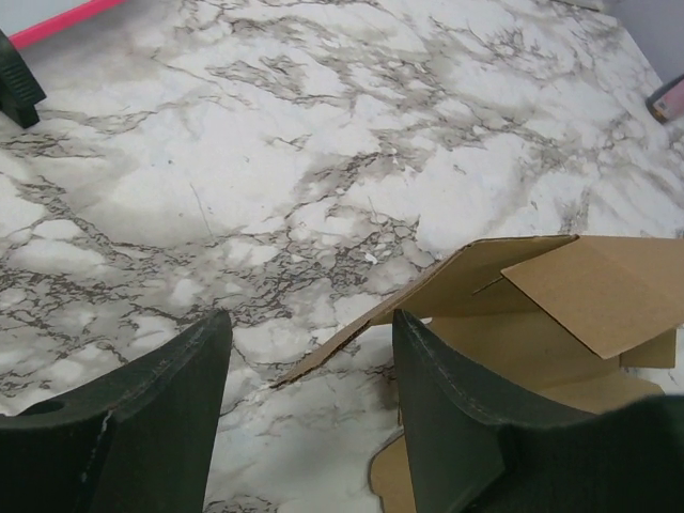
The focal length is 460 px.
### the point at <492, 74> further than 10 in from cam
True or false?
True

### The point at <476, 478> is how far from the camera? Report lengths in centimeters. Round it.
About 7 cm

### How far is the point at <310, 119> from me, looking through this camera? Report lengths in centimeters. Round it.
About 31 cm

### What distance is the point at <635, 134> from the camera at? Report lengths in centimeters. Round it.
About 56 cm

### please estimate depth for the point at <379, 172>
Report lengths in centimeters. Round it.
About 32 cm

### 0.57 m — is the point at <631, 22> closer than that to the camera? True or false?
False

